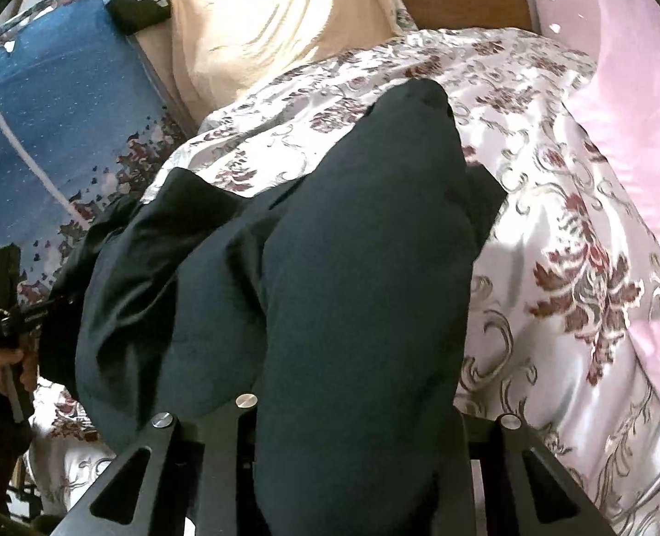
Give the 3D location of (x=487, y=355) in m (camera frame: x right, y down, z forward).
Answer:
(0.115, 0.063, 0.177)

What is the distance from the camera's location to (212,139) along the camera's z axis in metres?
0.64

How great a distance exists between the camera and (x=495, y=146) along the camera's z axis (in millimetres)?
332

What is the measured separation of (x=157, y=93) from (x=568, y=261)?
1.69m

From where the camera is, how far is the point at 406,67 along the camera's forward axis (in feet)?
1.96

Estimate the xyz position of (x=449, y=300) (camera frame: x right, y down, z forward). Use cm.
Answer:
(3.5, 0.9, 7.8)

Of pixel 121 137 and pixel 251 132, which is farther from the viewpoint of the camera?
pixel 121 137

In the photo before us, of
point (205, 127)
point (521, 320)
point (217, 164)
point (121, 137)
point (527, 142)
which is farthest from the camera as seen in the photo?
point (121, 137)

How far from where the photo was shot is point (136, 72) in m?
0.89

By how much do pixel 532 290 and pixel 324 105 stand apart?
0.61 m

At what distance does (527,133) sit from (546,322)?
306 mm

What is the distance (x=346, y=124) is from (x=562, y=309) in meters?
0.49

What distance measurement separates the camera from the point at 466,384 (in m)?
0.17

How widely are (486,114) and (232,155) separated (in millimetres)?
526

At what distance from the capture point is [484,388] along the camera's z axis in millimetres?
164

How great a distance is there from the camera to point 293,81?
0.78m

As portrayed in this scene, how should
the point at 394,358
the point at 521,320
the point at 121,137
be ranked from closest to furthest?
the point at 394,358, the point at 521,320, the point at 121,137

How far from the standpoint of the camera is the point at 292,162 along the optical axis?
47.4 centimetres

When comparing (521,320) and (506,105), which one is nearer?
(521,320)

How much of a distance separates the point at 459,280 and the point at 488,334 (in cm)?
14.0

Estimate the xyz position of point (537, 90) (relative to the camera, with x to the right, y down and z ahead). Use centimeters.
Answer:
(41.4, -36.0, 36.8)

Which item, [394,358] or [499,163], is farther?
[499,163]

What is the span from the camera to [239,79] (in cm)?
101.9
